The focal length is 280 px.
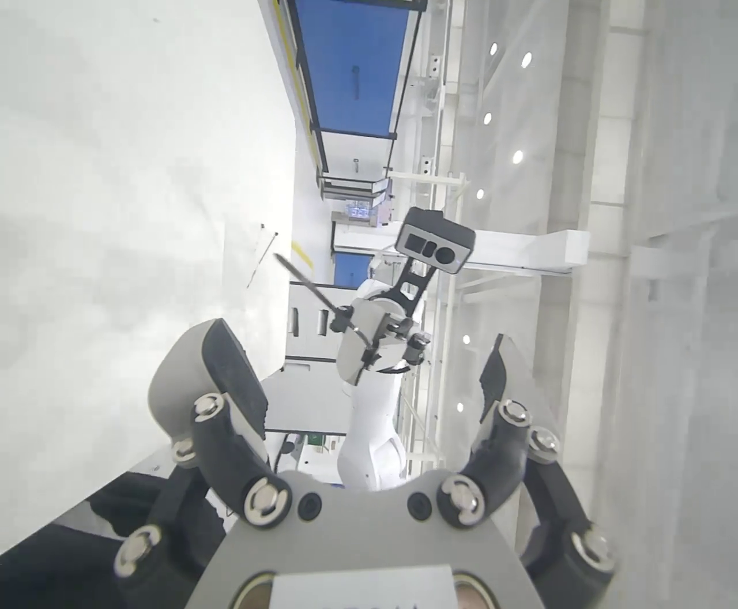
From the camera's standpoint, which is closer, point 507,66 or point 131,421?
point 131,421

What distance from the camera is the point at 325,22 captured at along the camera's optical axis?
1789 mm

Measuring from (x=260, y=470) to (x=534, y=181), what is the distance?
153.92 inches

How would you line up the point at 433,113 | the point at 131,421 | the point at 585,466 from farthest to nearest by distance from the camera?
the point at 433,113 → the point at 585,466 → the point at 131,421

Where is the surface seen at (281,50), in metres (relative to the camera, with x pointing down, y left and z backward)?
(-2.078, 0.603, -1.988)

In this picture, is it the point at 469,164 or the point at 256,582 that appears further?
the point at 469,164

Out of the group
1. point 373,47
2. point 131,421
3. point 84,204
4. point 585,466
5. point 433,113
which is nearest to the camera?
point 84,204

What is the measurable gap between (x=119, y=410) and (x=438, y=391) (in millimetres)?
5135

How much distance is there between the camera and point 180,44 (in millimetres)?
234

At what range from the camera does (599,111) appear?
223.3cm

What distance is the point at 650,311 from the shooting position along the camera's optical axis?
6.627 feet

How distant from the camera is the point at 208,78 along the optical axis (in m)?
0.29

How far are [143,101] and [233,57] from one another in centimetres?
20.5

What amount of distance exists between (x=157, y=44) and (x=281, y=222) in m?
0.42

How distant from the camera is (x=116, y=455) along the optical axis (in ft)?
0.68

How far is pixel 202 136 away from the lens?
296 millimetres

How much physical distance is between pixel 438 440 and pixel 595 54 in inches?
215.37

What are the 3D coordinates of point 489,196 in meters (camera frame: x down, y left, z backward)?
(-1.748, -1.858, -3.807)

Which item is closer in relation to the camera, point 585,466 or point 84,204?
point 84,204

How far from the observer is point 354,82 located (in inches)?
89.70

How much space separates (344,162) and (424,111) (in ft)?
5.62

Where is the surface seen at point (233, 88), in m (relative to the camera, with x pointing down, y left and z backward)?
(-0.307, 0.167, -0.344)

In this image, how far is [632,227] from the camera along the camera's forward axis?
2266 millimetres
